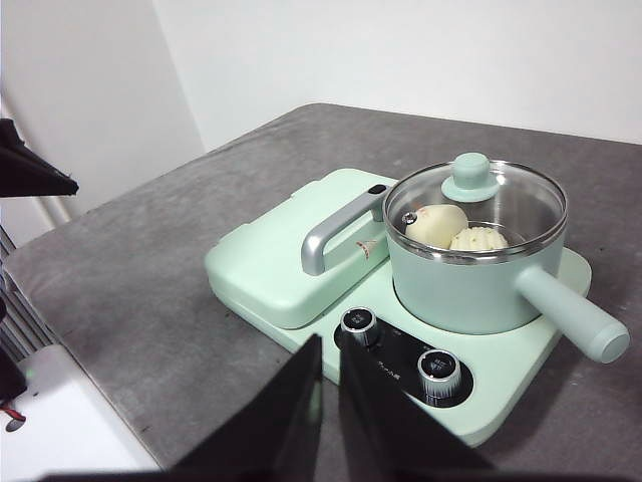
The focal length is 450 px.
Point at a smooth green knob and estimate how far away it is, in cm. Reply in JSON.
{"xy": [471, 183], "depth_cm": 37.7}
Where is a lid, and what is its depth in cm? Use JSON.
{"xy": [503, 196], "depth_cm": 41.8}
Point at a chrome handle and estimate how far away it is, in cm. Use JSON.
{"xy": [368, 201], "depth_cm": 47.5}
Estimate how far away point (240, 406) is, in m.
0.452
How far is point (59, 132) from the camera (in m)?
1.428
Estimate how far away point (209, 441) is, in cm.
7.4
